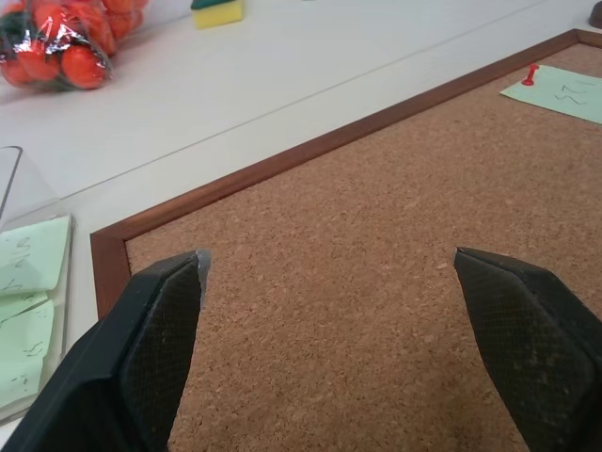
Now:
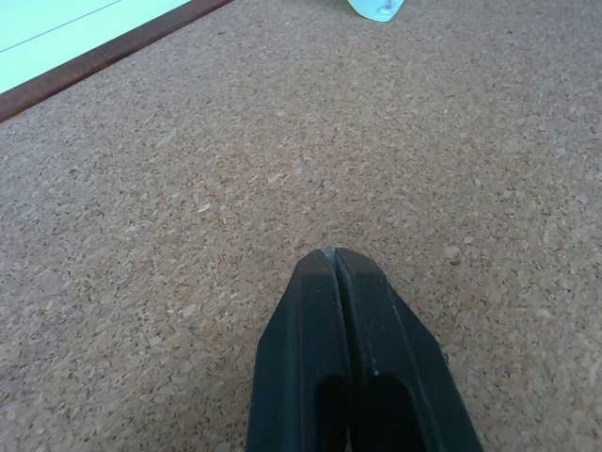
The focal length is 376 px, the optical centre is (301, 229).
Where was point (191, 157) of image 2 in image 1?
[432, 223]
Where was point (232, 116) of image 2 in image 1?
[466, 196]
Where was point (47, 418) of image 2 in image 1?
[330, 379]
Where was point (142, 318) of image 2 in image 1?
[394, 334]
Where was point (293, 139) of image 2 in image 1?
[519, 227]
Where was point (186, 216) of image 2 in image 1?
[428, 268]
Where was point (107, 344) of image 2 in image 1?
[369, 344]
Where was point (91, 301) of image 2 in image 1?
[358, 311]
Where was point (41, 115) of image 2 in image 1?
[319, 167]
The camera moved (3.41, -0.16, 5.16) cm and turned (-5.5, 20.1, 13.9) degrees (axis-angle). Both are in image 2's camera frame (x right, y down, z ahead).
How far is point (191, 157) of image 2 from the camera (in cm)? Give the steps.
Match in image 1: (432, 223)
Lens distortion: small
Without the rotation = (432, 223) rotated by (5.5, -20.1, -13.9) degrees = (288, 174)
Shift in x = 288 - 191 = 97 px
Pixels from centre = 288 - 301 = -13 px
Depth = (focal length * move right - pixels from centre * move ahead) / shift = (376 * 3.41 - (-13) * 5.16) / 97 = (1282.16 - (-67.08)) / 97 = 1349.24 / 97 = 13.9 cm
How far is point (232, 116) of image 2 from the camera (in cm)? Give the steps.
Match in image 1: (466, 196)
Lens distortion: small
Without the rotation = (466, 196) rotated by (5.5, -20.1, -13.9) degrees = (311, 142)
Shift in x = 311 - 232 = 79 px
Pixels from centre = 311 - 301 = 10 px
Depth = (focal length * move right - pixels from centre * move ahead) / shift = (376 * 3.41 - 10 * 5.16) / 79 = (1282.16 - 51.6) / 79 = 1230.56 / 79 = 15.6 cm
